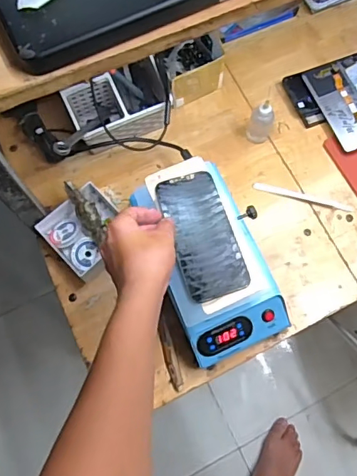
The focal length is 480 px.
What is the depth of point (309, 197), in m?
0.77
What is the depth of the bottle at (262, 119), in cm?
75.7
